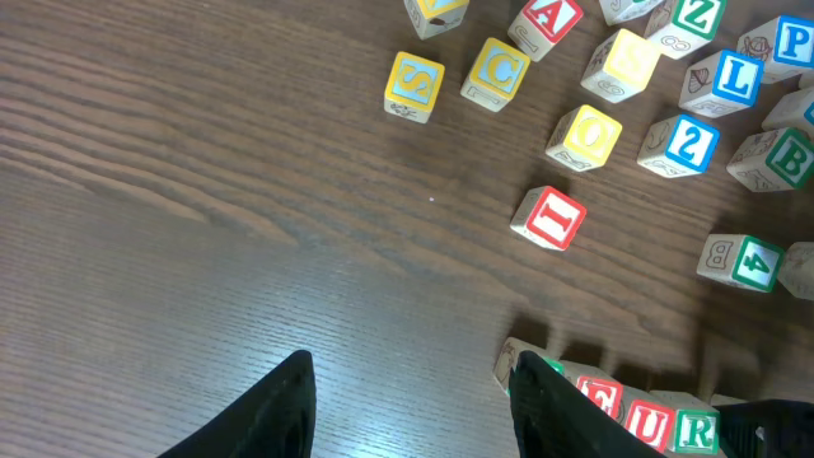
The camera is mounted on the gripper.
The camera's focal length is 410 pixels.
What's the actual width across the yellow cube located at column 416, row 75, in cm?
2.9
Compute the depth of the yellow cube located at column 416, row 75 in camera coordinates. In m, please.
0.245
